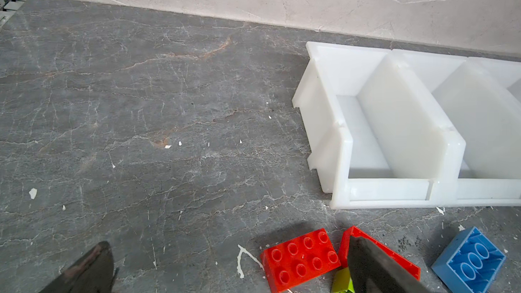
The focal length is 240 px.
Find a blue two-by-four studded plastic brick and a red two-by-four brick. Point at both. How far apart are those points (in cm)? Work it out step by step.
Blue two-by-four studded plastic brick: at (468, 266), depth ≈ 22.9 cm
Red two-by-four brick: at (295, 261), depth ≈ 20.9 cm
Gap in the image plane ≈ 16.9 cm
Depth gap = 22.9 − 20.9 = 2.0 cm
Total distance = √(gap in the image plane² + depth gap²) = √(16.9² + 2.0²) = 17.0 cm
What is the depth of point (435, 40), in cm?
54.2
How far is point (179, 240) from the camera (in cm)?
22.3
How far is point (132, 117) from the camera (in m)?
0.294
